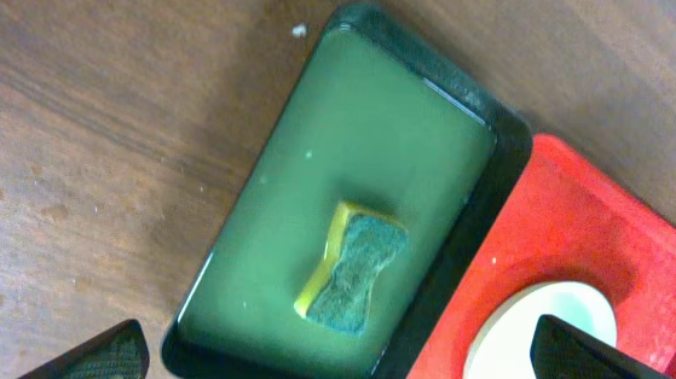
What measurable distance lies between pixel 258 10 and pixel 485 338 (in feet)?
1.122

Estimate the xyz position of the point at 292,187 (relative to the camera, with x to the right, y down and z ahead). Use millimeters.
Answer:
(-34, -1, 292)

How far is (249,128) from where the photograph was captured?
0.908ft

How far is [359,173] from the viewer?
306mm

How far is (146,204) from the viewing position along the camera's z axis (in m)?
0.265

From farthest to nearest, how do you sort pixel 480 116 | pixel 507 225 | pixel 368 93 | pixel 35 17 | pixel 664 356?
pixel 664 356, pixel 507 225, pixel 480 116, pixel 368 93, pixel 35 17

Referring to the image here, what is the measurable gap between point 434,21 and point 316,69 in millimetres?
103

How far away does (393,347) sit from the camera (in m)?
0.336

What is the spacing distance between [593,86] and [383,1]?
0.724 feet

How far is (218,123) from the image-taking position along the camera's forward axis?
0.270m

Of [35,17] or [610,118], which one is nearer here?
[35,17]

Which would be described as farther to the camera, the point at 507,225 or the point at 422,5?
the point at 507,225

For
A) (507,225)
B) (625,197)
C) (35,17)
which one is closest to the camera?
(35,17)

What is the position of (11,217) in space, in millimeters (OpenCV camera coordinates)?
(-202, 18, 242)

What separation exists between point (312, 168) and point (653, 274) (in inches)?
16.65

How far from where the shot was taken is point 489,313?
374mm

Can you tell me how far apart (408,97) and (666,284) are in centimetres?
40.7

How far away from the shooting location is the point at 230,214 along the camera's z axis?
0.923 feet

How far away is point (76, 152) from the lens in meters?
0.247

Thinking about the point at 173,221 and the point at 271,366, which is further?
the point at 271,366

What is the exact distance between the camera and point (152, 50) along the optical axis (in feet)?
0.820

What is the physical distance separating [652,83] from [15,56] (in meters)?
0.524

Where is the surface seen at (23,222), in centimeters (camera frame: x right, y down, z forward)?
(-19.7, 2.1, 24.5)
